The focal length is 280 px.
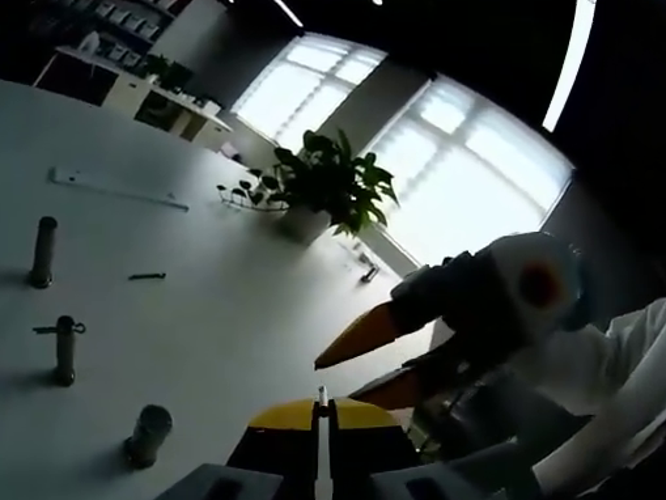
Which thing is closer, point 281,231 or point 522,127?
point 281,231

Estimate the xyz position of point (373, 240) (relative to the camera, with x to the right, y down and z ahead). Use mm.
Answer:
(372, -93, 2533)

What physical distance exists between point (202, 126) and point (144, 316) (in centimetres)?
323.8

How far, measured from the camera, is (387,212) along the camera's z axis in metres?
2.555

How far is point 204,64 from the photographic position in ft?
13.712

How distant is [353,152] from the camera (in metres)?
2.719

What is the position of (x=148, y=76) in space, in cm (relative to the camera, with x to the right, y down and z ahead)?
(-199.9, -203.3, 214.4)

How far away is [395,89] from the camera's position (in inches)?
102.96

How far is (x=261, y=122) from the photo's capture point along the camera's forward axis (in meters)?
3.507

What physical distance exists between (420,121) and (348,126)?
76.3cm

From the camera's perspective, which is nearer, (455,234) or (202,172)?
(202,172)

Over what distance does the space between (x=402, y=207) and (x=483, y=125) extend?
123.5cm

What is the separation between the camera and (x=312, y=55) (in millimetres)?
3370

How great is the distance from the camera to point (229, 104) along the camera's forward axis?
384.9 centimetres

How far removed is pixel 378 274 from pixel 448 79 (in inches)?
98.05

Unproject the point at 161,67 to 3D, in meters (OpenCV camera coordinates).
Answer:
(-1.854, -2.133, 2.170)

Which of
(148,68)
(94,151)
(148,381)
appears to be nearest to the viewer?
(148,381)

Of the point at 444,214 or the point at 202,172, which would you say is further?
the point at 444,214

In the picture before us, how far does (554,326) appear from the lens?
0.412 feet

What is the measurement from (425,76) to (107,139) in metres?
3.023

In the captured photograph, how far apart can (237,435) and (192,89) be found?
6097mm

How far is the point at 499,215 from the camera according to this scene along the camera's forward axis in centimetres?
212.9

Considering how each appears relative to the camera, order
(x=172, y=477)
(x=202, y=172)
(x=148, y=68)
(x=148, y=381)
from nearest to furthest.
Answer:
(x=172, y=477) → (x=148, y=381) → (x=202, y=172) → (x=148, y=68)
